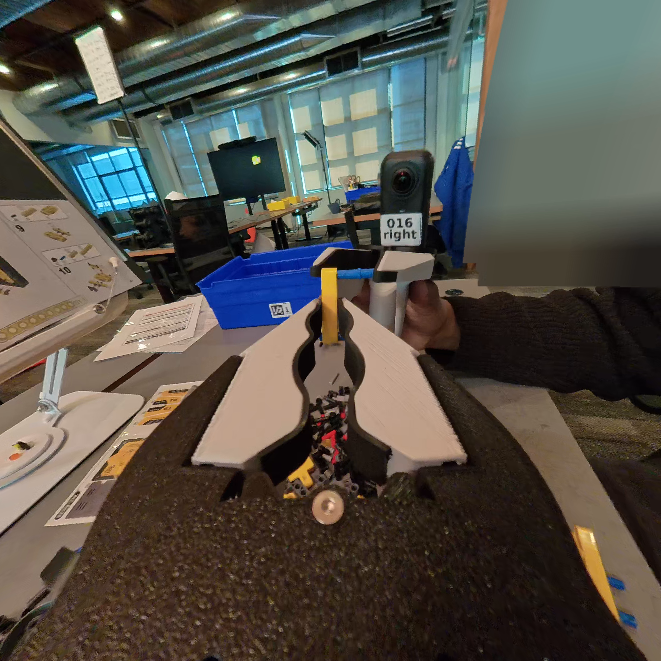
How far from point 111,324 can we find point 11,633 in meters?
3.427

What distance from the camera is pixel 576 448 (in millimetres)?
239

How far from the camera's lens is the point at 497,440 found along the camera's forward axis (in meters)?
0.068

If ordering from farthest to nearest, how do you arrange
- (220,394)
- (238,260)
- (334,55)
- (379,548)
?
(334,55) → (238,260) → (220,394) → (379,548)

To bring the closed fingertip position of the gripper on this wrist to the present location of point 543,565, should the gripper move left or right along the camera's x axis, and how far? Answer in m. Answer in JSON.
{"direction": "right", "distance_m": 0.037}

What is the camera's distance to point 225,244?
2220 millimetres

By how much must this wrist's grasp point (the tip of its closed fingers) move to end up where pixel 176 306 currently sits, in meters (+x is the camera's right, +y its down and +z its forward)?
(-0.408, -0.049, 0.581)

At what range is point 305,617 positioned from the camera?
0.040 m

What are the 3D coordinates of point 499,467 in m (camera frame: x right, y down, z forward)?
(0.038, 0.031, 0.063)

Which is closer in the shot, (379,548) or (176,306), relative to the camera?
(379,548)

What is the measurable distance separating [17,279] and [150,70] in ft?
19.883

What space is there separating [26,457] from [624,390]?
652mm

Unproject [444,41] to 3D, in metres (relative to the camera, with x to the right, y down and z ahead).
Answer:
(1.875, -4.730, 4.544)

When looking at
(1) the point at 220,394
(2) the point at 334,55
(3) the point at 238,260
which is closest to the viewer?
(1) the point at 220,394

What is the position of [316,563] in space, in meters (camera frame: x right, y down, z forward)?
(-0.002, 0.038, 0.045)

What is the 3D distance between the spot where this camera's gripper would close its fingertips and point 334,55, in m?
6.640

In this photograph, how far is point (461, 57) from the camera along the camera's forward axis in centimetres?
442.4

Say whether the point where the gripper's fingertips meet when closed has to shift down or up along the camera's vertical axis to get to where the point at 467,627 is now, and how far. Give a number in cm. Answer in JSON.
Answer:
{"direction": "down", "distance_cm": 5.6}

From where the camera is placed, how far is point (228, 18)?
3.580m

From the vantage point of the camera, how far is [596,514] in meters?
0.195

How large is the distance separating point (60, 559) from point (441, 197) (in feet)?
6.878

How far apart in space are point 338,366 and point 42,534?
32.8cm

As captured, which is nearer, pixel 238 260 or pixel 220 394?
pixel 220 394

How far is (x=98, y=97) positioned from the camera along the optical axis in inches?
69.57

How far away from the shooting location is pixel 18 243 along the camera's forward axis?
0.921 feet

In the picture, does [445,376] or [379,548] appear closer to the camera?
[379,548]

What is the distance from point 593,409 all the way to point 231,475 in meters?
1.573
